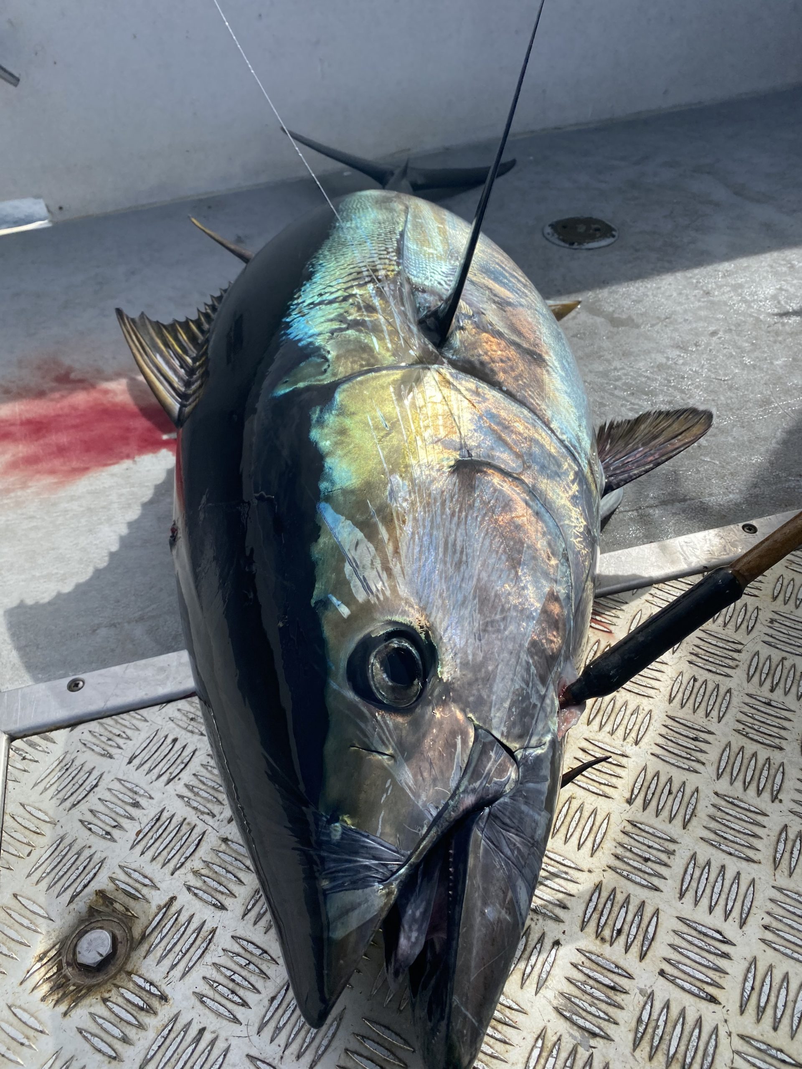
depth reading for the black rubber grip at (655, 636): 696 mm
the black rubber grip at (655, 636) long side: 138 mm
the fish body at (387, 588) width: 270 mm
